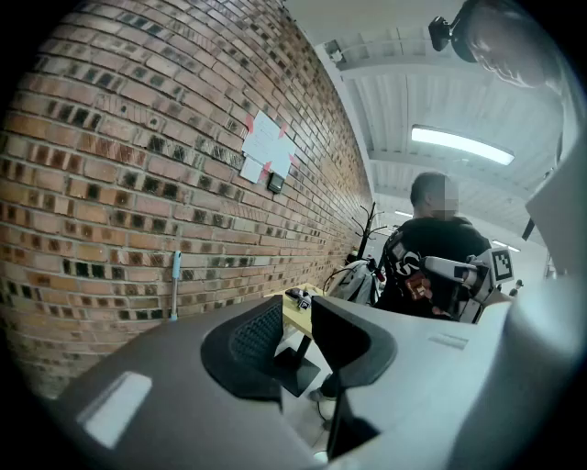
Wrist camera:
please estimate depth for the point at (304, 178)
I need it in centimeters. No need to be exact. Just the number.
87

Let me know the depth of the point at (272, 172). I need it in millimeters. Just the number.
662

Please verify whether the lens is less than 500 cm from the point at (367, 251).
Yes.

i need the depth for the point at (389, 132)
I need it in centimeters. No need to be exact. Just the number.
152

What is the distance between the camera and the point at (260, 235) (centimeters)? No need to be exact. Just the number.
71

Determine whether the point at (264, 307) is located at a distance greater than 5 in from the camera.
No.

